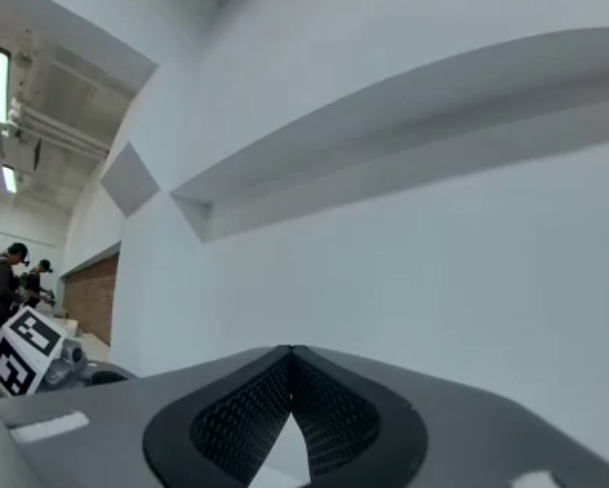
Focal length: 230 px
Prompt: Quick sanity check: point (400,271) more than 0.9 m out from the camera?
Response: nope

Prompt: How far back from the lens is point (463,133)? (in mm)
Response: 397 mm

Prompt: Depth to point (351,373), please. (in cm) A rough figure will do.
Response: 8 cm

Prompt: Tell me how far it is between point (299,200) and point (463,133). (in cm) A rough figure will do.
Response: 41 cm

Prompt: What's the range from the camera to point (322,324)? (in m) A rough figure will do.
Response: 0.49 m

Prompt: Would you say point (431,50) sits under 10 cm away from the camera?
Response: nope

